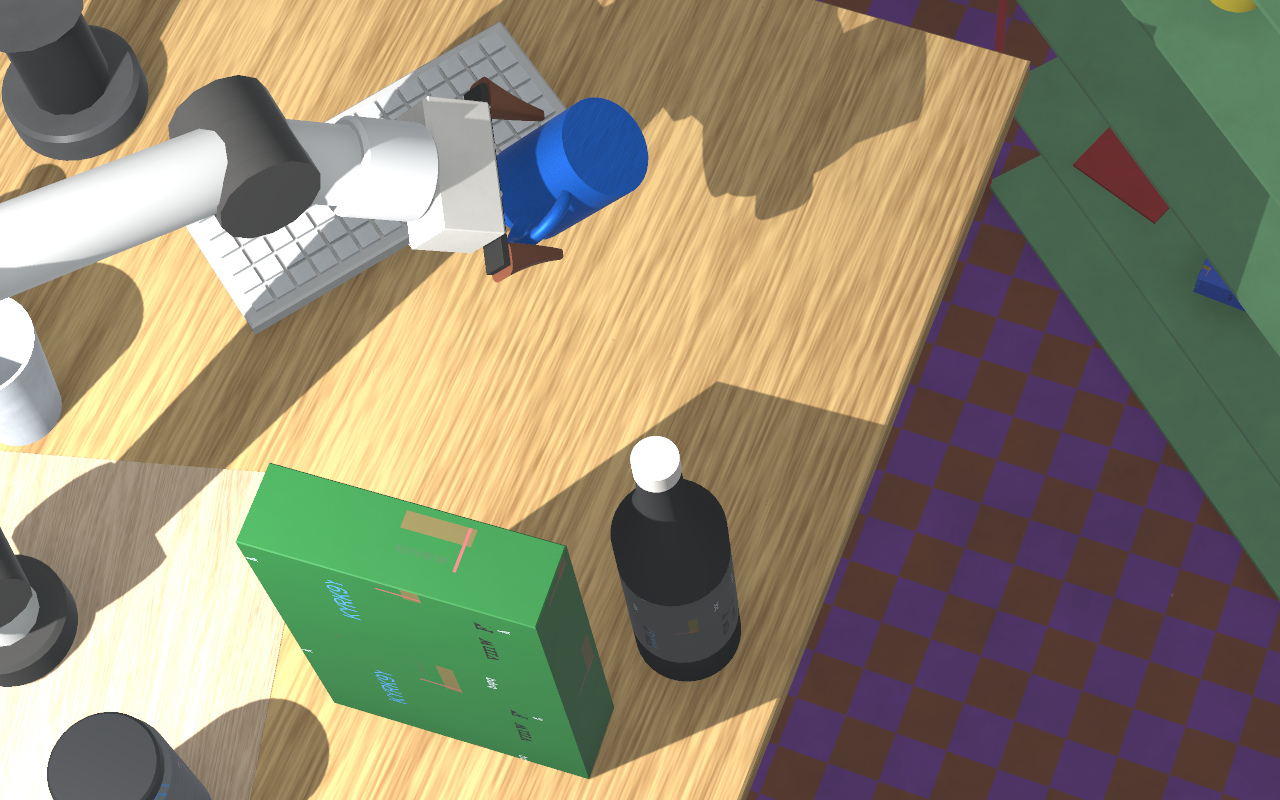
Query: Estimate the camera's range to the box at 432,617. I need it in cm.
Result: 148cm
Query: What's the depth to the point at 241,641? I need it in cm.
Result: 177cm
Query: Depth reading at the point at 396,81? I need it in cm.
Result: 195cm
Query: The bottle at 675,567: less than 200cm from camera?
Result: Yes
